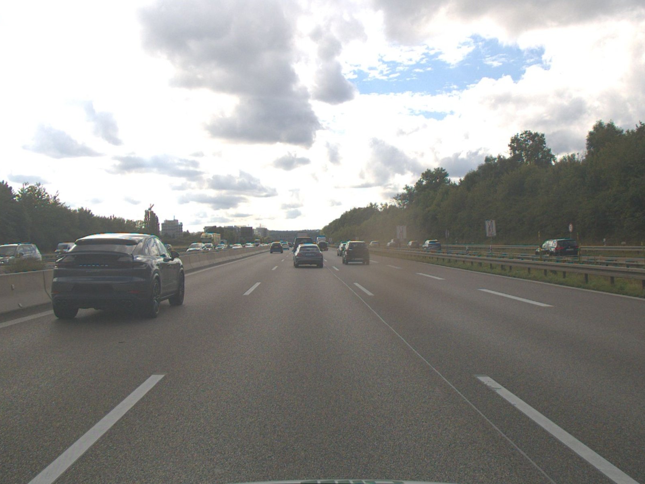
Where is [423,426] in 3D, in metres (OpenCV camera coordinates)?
(0.84, 1.45, 5.40)

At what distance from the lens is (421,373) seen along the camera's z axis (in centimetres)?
754

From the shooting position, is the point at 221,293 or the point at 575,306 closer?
the point at 575,306

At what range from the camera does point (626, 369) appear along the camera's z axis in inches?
302

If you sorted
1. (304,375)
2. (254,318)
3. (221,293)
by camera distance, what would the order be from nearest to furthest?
(304,375) < (254,318) < (221,293)

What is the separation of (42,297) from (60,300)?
0.28 metres

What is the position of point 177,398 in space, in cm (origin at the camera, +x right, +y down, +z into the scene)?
(-138, 143, 622)

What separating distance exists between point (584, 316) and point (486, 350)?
470 centimetres

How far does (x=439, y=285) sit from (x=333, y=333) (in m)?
11.7

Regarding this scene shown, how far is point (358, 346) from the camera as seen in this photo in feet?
30.6

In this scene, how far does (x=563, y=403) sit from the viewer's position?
610 centimetres

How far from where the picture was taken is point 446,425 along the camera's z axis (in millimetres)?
5492

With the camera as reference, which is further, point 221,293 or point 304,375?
point 221,293

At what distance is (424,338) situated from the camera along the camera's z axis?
1017 centimetres

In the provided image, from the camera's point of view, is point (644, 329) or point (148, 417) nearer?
point (148, 417)

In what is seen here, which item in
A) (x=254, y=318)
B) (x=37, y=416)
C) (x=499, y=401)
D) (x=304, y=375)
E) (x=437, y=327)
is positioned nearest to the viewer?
(x=37, y=416)

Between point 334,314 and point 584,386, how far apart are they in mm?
7133

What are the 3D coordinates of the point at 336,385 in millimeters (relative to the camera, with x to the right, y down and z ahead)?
(143, 1446, 6901)

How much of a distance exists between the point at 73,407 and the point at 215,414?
4.34 ft

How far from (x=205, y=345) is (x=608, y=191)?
56173 millimetres

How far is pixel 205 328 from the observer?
11429 millimetres

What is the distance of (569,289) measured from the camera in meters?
19.7

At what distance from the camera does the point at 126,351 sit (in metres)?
9.16
